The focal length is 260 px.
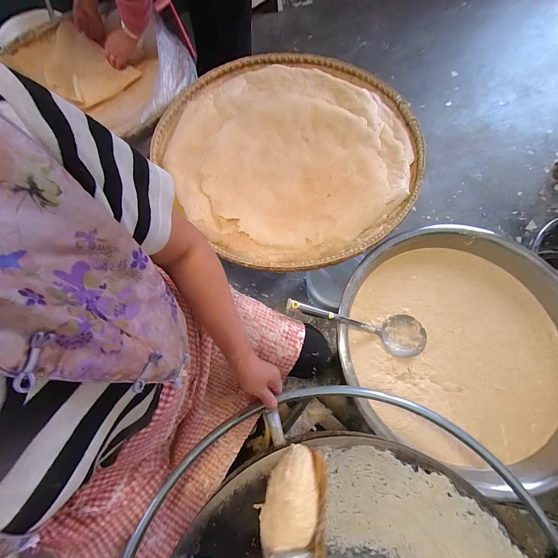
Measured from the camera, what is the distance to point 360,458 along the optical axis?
400mm

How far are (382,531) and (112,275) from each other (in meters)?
0.491

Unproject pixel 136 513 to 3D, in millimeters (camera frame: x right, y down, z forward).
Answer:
(-248, 407, 449)

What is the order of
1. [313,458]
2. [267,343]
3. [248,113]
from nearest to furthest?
[313,458]
[267,343]
[248,113]

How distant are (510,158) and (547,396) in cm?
108.4

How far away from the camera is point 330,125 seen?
0.789 m

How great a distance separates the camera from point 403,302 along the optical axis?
701mm

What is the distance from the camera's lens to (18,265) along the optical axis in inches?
6.59

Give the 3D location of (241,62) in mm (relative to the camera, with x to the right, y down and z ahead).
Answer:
(-141, -802, 959)

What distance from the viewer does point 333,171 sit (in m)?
0.745

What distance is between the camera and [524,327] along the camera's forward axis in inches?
26.33

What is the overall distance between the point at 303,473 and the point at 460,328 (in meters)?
0.562

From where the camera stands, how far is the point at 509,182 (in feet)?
3.774

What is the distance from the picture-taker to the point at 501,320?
0.680 m

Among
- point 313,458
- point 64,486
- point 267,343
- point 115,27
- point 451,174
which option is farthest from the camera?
point 451,174

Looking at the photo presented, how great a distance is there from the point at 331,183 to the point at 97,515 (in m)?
0.846

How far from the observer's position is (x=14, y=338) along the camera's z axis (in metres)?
0.164

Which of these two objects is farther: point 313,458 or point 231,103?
point 231,103

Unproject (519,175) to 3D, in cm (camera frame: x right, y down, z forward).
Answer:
(108.3, -46.8, 116.3)

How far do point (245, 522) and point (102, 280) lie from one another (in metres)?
0.399

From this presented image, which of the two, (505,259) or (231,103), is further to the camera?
(231,103)

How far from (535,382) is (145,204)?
0.914 metres
